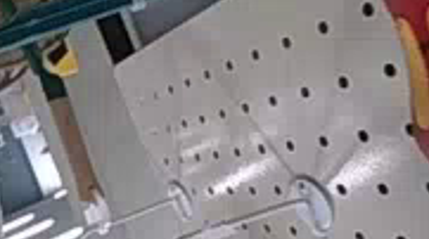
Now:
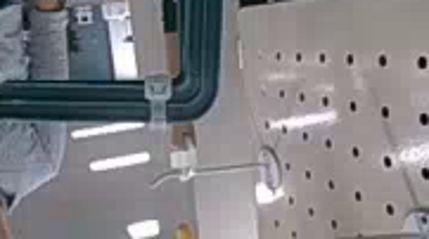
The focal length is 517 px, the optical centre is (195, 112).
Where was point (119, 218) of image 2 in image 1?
out of view
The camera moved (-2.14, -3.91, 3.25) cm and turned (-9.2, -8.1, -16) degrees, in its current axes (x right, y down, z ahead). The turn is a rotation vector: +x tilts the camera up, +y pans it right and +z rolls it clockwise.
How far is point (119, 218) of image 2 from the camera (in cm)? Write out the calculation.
In image 1: out of view, so can't triangulate
Depth by eye ≈ 352.1 cm
